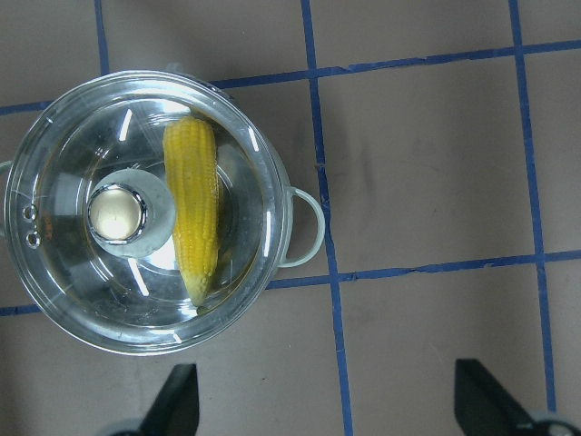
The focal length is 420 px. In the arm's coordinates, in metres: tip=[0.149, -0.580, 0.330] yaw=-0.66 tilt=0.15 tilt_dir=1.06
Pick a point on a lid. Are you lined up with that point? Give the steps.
Lid: pixel (112, 290)
Spot straight below the gripper: (312, 282)
Error right in the image ~ -0.198 m
Error up in the image ~ 0.005 m
Image right, in the arm's axes = (cos(yaw), sin(yaw)) = (cos(-0.66), sin(-0.66)) = (0.790, -0.613)
Image up, in the arm's axes = (-sin(yaw), cos(yaw)) = (0.613, 0.790)
Move = error right * image right + error up * image up = -0.198 * (0.790, -0.613) + 0.005 * (0.613, 0.790) = (-0.153, 0.125) m
Goal = tip + move = (0.149, -0.580) + (-0.153, 0.125) = (-0.004, -0.455) m
Length of the move = sqrt((-0.153)**2 + 0.125**2) = 0.198 m
Lined up (within 0.02 m)? 0.198 >= 0.02, so no
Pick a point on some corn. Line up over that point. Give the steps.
Corn: pixel (188, 138)
Spot straight below the gripper: (312, 282)
Error right in the image ~ -0.111 m
Error up in the image ~ 0.145 m
Image right, in the arm's axes = (cos(yaw), sin(yaw)) = (cos(-0.66), sin(-0.66)) = (0.790, -0.613)
Image up, in the arm's axes = (-sin(yaw), cos(yaw)) = (0.613, 0.790)
Move = error right * image right + error up * image up = -0.111 * (0.790, -0.613) + 0.145 * (0.613, 0.790) = (0.001, 0.183) m
Goal = tip + move = (0.149, -0.580) + (0.001, 0.183) = (0.150, -0.397) m
Length of the move = sqrt(0.001**2 + 0.183**2) = 0.183 m
Lined up before moving (within 0.02 m)? 0.183 >= 0.02, so no
